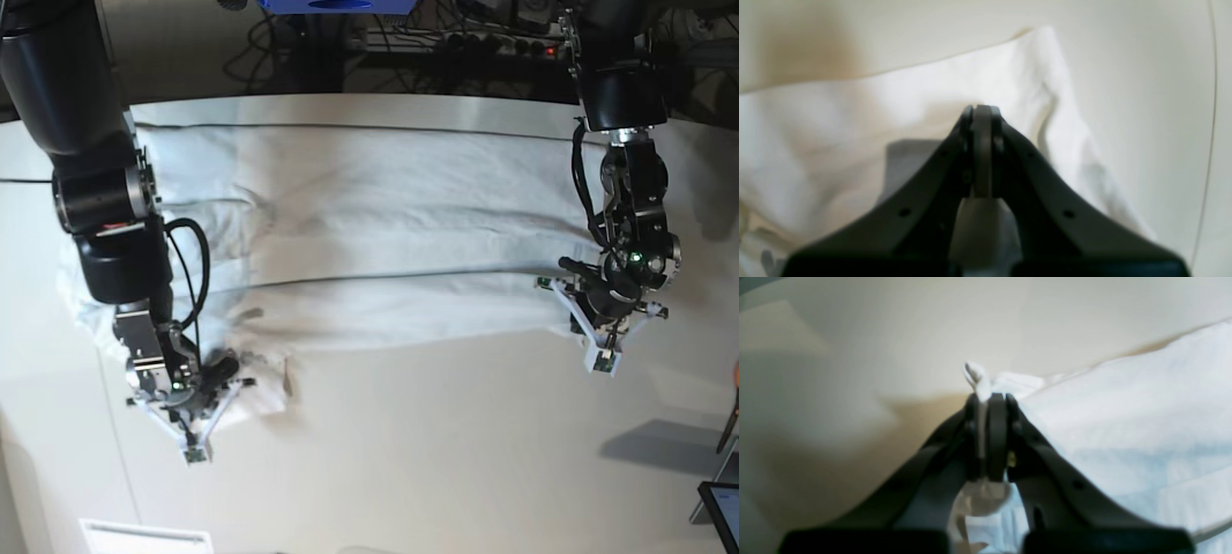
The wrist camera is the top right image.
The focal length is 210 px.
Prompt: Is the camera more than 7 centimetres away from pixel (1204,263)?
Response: Yes

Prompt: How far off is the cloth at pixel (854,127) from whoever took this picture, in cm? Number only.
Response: 11.9

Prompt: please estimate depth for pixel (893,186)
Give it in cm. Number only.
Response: 11.3

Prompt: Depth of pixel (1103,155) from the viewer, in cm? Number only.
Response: 12.7

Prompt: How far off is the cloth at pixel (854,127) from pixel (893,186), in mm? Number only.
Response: 41

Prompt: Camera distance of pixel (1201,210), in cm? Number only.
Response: 13.6

